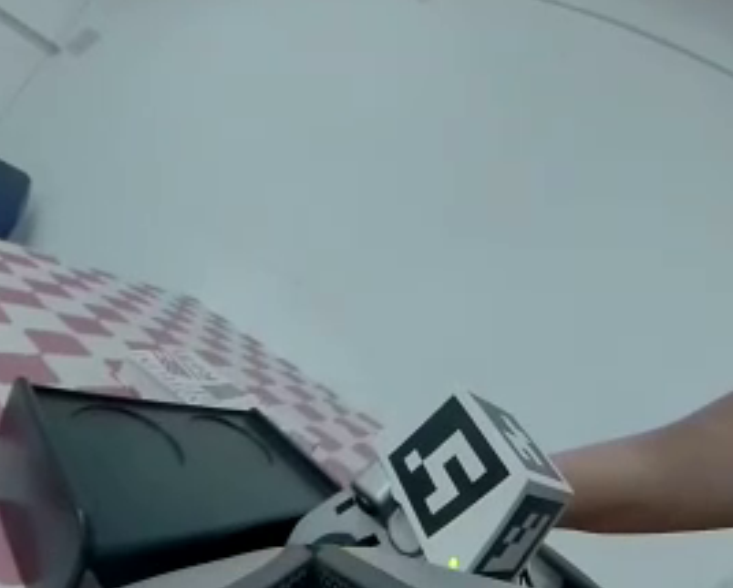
### Which lies at the greater depth: the box near (x=135, y=471) or the surface at (x=132, y=417)?
the surface at (x=132, y=417)

### Which lies at the greater depth: the surface at (x=220, y=201) or the surface at (x=1, y=64)?
the surface at (x=1, y=64)

### Which lies at the greater depth: the surface at (x=679, y=173) or the surface at (x=373, y=474)?
the surface at (x=679, y=173)

### Which lies at the greater depth: the surface at (x=99, y=263) or the surface at (x=362, y=411)?
the surface at (x=99, y=263)

### Find the real distance, not the image one, between the surface at (x=132, y=417) and the surface at (x=362, y=411).
0.830 m

